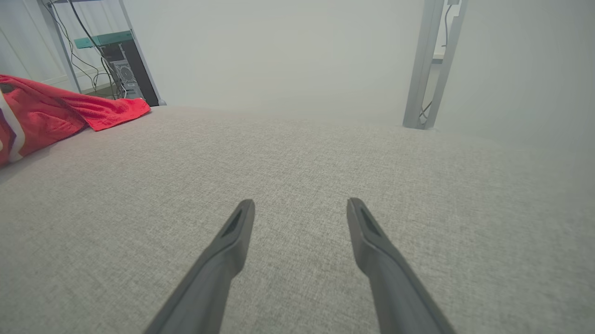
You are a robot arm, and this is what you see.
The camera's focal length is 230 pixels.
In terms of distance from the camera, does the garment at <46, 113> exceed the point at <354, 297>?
yes

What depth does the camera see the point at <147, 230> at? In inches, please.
About 6.1 in from the camera.

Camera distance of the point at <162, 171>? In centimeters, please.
The depth is 21.5 cm.

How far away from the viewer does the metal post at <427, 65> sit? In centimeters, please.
About 48.5 cm from the camera.

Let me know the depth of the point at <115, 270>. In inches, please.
Maybe 5.2 in.

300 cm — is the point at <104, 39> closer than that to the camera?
yes

